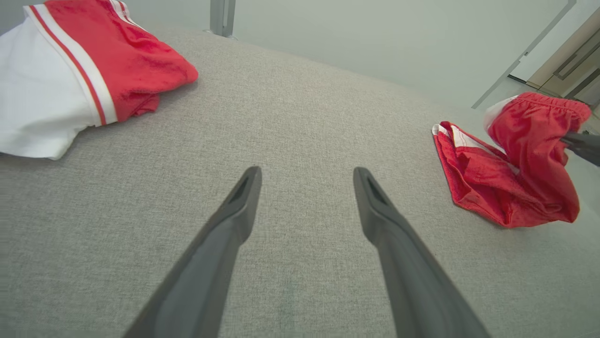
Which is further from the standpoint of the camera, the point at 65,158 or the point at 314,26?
the point at 314,26

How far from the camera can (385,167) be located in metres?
0.263

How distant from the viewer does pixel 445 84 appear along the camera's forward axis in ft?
2.611

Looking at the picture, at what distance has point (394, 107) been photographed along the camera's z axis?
0.373 metres

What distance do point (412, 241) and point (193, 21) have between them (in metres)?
0.750

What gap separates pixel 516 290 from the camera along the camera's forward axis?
0.232 metres

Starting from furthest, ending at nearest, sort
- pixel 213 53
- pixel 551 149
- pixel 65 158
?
pixel 213 53, pixel 551 149, pixel 65 158

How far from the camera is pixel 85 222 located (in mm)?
152

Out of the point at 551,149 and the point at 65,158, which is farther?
the point at 551,149

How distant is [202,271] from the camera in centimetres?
6.0

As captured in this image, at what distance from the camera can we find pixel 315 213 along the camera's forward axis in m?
0.205

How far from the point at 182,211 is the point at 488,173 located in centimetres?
32.8

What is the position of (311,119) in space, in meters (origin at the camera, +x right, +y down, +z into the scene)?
(0.014, -0.053, 0.279)

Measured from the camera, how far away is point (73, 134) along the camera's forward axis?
173 millimetres

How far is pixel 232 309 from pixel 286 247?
5.6 cm

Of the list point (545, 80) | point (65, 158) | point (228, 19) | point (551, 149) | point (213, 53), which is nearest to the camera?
point (65, 158)

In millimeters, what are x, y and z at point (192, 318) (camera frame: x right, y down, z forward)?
(-25, 37, 53)

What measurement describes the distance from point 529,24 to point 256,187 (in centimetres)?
100.0

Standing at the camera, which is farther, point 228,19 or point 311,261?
point 228,19

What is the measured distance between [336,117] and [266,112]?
9.3cm

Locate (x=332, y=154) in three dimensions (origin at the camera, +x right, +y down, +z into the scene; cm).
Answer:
(3.7, -0.9, 25.1)

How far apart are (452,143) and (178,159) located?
0.342 m

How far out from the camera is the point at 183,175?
0.189 metres
